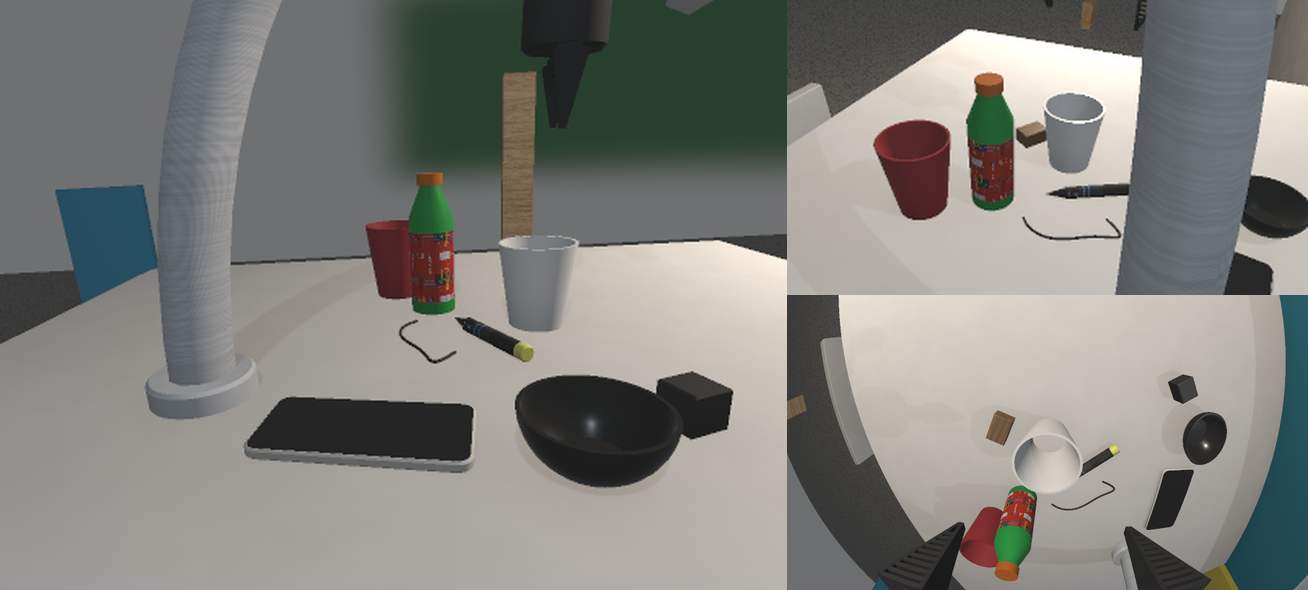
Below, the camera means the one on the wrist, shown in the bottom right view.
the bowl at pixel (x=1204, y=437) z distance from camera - 30.5 centimetres
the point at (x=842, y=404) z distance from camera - 79.7 centimetres
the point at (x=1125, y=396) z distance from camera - 29.2 centimetres
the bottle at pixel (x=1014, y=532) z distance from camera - 26.0 centimetres
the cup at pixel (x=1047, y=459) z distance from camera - 31.3 centimetres
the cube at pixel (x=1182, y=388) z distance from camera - 25.0 centimetres
